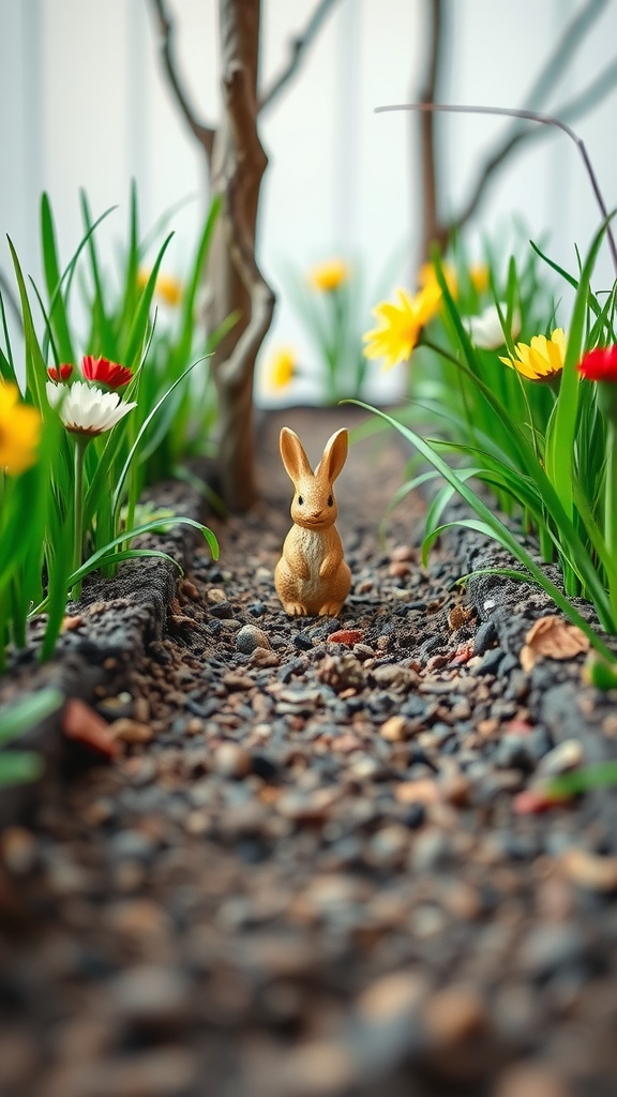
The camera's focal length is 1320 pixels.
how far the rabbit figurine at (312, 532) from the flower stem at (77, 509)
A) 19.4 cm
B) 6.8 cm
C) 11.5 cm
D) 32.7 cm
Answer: B)
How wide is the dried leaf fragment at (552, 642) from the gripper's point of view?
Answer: 1.0 cm
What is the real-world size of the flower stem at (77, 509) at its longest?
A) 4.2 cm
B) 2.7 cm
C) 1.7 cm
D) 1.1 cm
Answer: A)
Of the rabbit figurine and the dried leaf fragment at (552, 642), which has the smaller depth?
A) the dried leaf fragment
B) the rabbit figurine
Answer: A)
